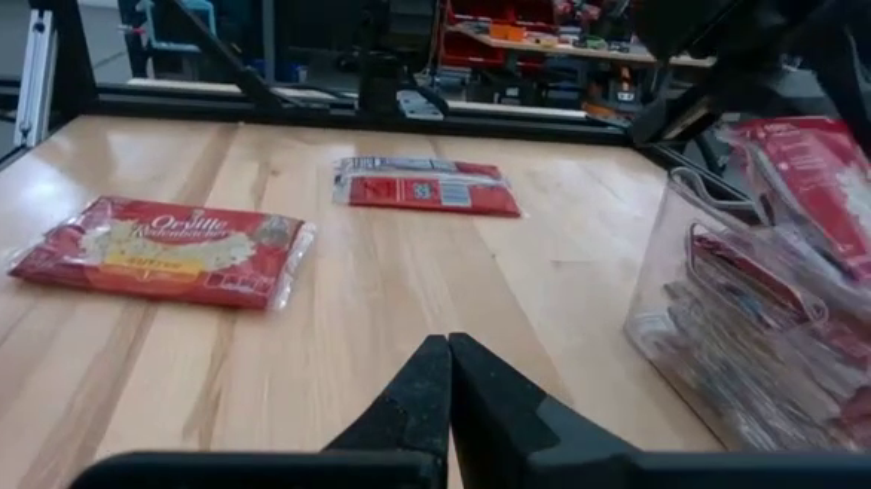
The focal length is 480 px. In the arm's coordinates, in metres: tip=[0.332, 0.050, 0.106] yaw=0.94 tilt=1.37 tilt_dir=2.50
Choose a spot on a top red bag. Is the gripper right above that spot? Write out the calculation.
Top red bag: pixel (155, 250)
Spot straight below the gripper: below the picture
Error right in the picture ≈ -0.167 m
Error up in the picture ≈ 0.195 m
Picture right, in the arm's axes = (cos(yaw), sin(yaw)) = (cos(0.94), sin(0.94)) = (0.590, 0.808)
Picture up, in the arm's axes = (-sin(yaw), cos(yaw)) = (-0.808, 0.590)
Move = error right · picture right + error up · picture up = -0.167 · (0.590, 0.808) + 0.195 · (-0.808, 0.590) = (-0.256, -0.020) m
Target = tip + move = (0.332, 0.050) + (-0.256, -0.020) = (0.076, 0.030) m
Length of the move = √((-0.256)² + (-0.020)²) = 0.257 m
Lined up (within 0.02 m)? 0.257 ≥ 0.02, so no
